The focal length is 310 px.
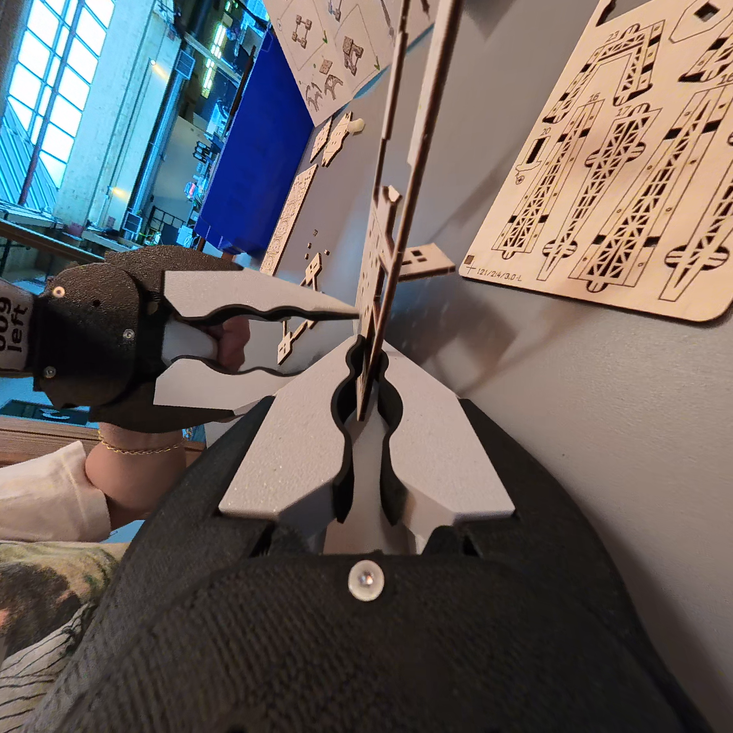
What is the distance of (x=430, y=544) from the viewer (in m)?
0.058

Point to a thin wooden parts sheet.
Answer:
(368,270)

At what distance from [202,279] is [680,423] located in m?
0.193

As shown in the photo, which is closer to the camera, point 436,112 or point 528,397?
point 436,112

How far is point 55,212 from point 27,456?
6.435 meters

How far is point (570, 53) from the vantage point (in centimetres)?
13.4

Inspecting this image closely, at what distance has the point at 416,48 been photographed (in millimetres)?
265

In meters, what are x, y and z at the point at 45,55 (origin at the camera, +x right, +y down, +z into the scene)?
(-4.326, -4.192, 4.141)

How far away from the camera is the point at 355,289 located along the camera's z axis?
0.745 feet

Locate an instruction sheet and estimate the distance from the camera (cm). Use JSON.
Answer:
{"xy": [337, 47], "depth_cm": 34.1}

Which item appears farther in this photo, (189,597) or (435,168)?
(435,168)

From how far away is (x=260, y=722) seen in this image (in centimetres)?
3.7

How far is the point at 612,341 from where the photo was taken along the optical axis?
0.091 metres

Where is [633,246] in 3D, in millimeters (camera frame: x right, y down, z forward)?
(80, -36, 92)

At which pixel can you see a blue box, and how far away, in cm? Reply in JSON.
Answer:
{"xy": [254, 159], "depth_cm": 46.2}

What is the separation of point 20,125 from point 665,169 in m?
7.112

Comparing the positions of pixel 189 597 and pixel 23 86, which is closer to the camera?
pixel 189 597

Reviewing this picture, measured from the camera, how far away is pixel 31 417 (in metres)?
3.662

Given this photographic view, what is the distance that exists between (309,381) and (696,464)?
0.102 meters

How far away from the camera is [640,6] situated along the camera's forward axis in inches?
4.55
